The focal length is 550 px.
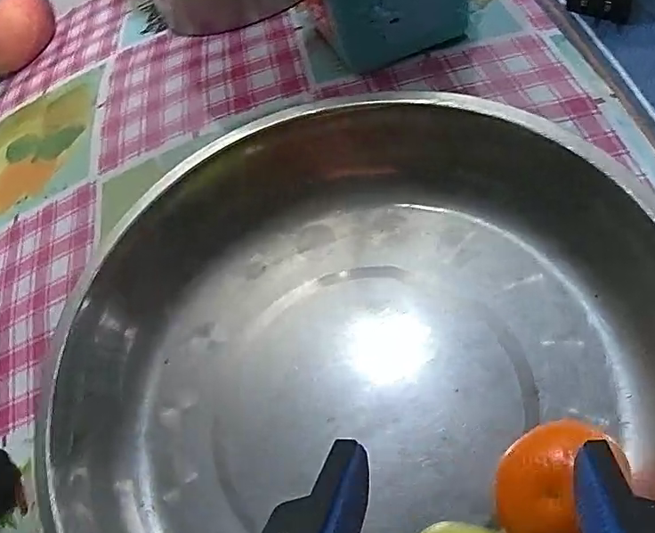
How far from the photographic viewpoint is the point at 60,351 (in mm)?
182

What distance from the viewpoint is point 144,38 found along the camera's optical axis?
0.340 m

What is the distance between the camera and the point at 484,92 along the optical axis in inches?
9.29

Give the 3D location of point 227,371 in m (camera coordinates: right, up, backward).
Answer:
(-0.038, -0.037, -0.197)

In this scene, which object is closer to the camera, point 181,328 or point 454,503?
point 454,503

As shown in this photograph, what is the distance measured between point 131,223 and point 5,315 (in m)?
0.107

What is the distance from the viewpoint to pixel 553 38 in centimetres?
24.7

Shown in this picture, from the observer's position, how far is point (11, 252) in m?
0.266

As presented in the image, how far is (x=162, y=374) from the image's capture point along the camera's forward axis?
20.1 centimetres

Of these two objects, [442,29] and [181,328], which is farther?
[442,29]

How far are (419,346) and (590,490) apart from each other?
0.096m

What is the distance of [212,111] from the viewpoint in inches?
10.62

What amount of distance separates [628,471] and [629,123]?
0.152 m

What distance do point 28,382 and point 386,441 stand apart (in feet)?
0.544

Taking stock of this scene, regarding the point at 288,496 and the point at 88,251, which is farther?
the point at 88,251

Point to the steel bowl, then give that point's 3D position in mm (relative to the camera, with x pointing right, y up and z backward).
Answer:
[310, 201], at (-7, 25, -216)

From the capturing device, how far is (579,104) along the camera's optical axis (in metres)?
0.219

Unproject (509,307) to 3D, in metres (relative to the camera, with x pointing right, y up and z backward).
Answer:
(0.062, -0.014, -0.179)
